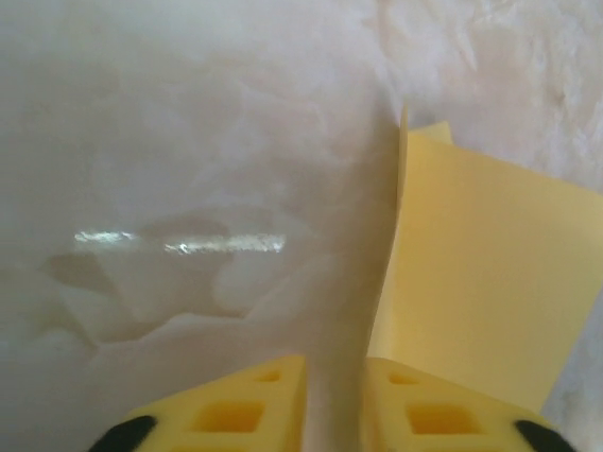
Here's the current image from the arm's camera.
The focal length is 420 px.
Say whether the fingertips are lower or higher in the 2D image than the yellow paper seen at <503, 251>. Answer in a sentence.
In the 2D image, the fingertips appear lower than the yellow paper seen at <503, 251>.

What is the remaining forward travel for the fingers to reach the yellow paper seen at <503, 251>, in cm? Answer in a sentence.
The axial distance from the jaws to the yellow paper seen at <503, 251> is 4.3 centimeters.

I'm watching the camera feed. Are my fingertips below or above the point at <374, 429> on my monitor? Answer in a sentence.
In the image, the fingertips are above the point at <374, 429>.

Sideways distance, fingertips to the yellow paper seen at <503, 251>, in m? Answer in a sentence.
Measured left/right from the fingertips, the yellow paper seen at <503, 251> sits 0.051 meters to the right.

